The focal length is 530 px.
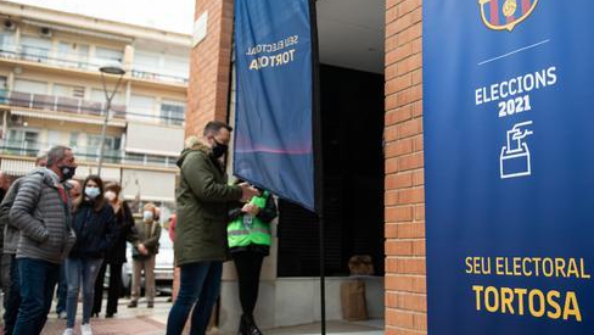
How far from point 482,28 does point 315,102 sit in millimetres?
1013

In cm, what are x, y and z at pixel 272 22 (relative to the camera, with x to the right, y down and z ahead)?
(-17, -99, 363)

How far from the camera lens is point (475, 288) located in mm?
2577

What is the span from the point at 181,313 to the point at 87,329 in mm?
2428

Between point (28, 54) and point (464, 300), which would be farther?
point (28, 54)

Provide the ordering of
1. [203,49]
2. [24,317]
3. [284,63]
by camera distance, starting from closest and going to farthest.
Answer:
[284,63] → [24,317] → [203,49]

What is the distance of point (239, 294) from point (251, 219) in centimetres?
84

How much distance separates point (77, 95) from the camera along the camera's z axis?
40.2 meters

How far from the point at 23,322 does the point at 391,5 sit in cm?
365

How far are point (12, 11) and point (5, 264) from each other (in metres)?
37.6

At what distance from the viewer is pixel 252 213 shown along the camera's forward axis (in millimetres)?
5285

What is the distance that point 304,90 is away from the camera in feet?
10.5

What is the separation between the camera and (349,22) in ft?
20.1

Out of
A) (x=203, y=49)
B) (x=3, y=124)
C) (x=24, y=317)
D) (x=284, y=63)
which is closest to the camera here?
(x=284, y=63)

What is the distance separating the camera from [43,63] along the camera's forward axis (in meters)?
38.8

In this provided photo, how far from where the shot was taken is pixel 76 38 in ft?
131

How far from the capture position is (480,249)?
2.57 metres

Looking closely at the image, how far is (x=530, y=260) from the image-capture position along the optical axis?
2.31 meters

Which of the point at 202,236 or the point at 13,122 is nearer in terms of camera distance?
the point at 202,236

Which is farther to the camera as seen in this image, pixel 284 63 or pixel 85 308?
pixel 85 308

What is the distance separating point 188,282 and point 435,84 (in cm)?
273

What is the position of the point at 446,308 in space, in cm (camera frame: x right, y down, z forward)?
(78, 74, 275)

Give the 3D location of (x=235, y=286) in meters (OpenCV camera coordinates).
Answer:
(-0.68, 1.34, 6.03)
